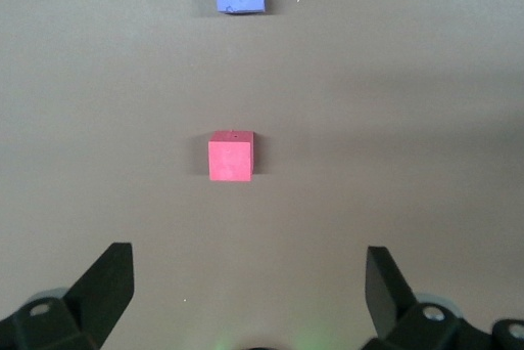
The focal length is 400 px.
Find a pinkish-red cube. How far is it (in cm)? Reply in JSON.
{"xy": [229, 145], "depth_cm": 56.1}
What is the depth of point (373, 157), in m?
0.623
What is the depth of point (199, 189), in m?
0.638
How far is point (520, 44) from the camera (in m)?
0.584
